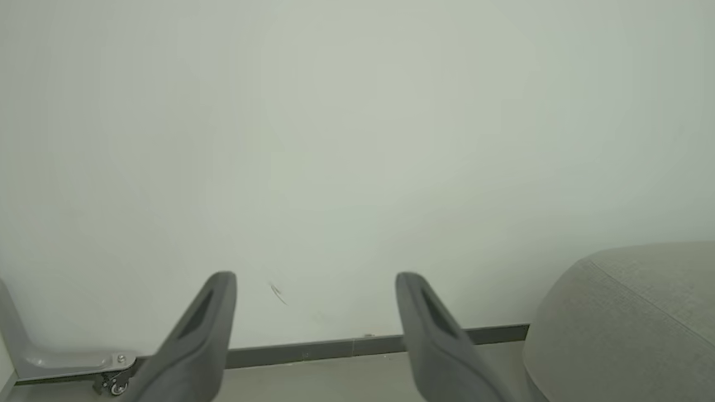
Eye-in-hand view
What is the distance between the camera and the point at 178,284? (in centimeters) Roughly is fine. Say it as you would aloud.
Seventy-three centimetres.
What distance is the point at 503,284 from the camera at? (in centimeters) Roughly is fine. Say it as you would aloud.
Ninety centimetres.
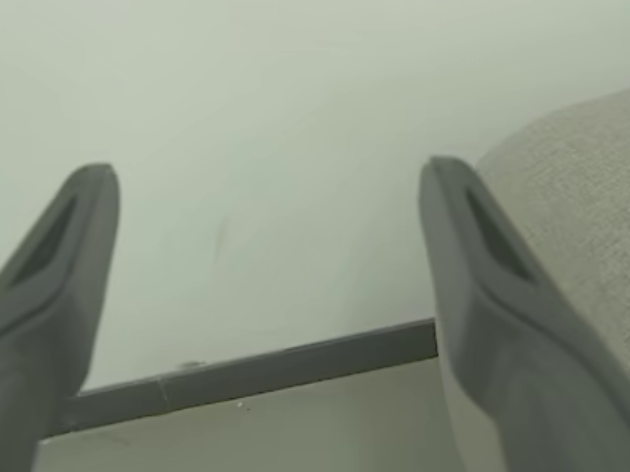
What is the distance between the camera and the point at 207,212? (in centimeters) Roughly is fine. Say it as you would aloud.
Seventy-two centimetres.
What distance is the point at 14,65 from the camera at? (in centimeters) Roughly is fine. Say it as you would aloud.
Sixty-two centimetres.
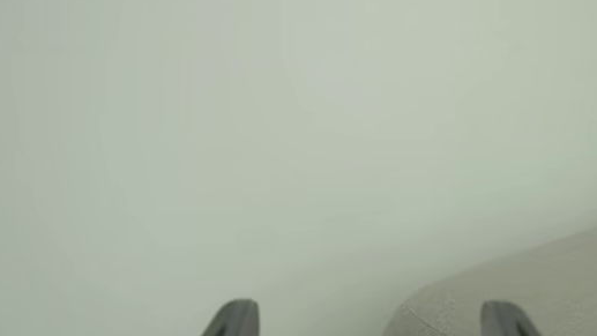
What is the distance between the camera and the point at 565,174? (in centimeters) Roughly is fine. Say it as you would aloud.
One hundred six centimetres.
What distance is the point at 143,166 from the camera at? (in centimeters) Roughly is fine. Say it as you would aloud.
Seventy centimetres.
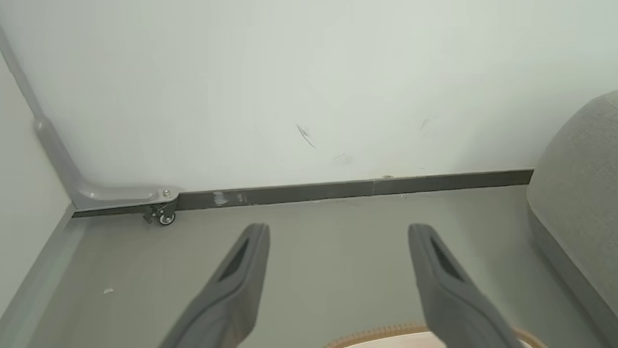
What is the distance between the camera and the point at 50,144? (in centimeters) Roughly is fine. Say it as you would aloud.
Seventy-one centimetres.
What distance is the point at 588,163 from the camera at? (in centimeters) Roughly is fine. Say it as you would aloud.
Fifty-one centimetres.
